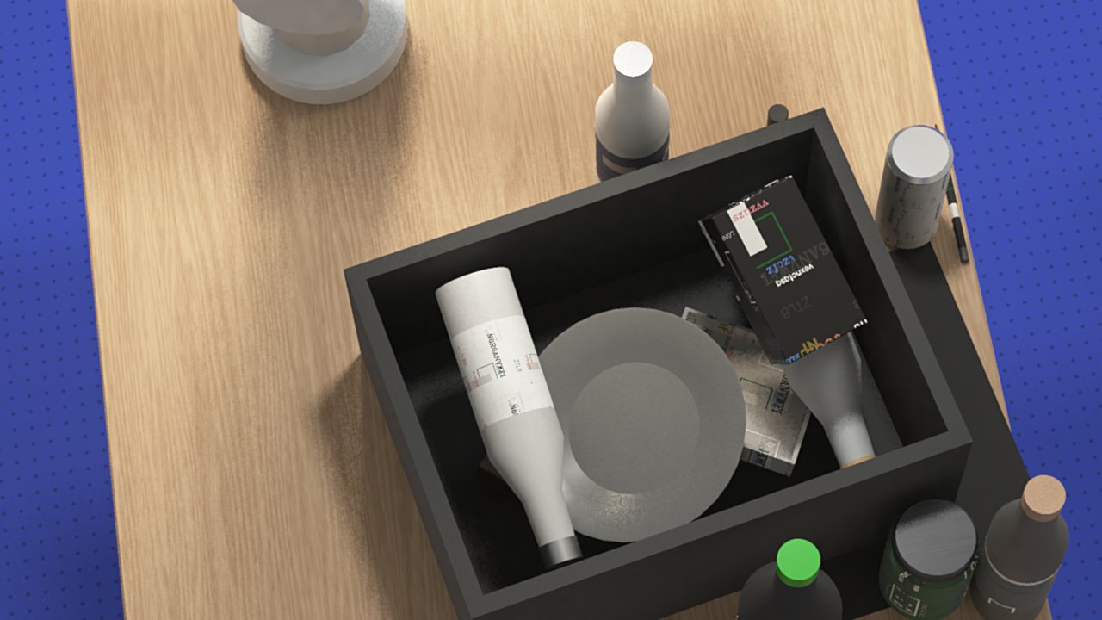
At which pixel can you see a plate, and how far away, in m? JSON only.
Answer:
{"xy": [642, 421], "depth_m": 2.387}

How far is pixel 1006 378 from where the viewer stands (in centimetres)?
339.4

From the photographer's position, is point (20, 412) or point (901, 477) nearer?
point (901, 477)

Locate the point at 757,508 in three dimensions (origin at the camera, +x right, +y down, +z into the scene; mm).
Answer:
(154, 148, 2289)

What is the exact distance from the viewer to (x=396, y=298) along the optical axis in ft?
7.944

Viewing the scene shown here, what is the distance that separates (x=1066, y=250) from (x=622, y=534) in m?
1.240

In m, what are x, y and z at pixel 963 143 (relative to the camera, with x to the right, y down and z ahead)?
(0.472, -0.191, 3.507)

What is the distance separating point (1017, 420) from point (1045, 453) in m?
0.048

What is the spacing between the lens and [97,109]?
262.3cm

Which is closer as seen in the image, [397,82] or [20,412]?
[397,82]

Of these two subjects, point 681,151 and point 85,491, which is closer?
point 681,151

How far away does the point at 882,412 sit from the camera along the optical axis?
2.495 m

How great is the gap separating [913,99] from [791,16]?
129mm

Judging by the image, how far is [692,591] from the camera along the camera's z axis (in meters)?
2.397

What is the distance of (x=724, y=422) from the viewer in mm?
2360

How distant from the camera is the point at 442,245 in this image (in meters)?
2.378

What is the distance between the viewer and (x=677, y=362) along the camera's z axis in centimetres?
238.6

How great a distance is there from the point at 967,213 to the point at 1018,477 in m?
1.033
